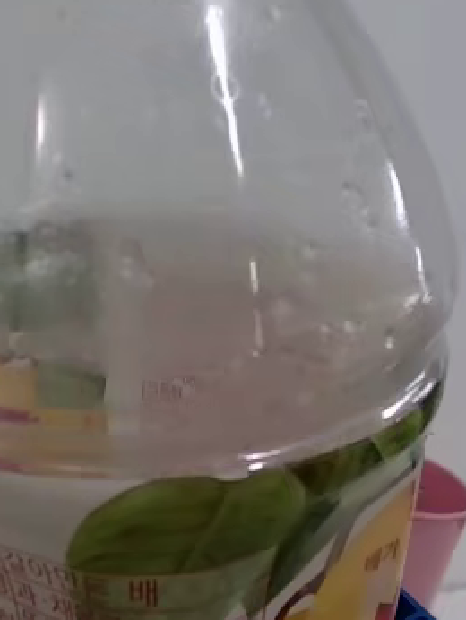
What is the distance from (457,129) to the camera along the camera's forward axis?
0.627 meters

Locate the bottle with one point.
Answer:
(138, 386)

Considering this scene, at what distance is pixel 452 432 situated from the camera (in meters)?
0.756

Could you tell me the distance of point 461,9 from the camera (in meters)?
0.581

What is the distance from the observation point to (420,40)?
1.859ft

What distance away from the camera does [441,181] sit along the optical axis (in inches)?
25.14

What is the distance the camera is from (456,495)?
576mm
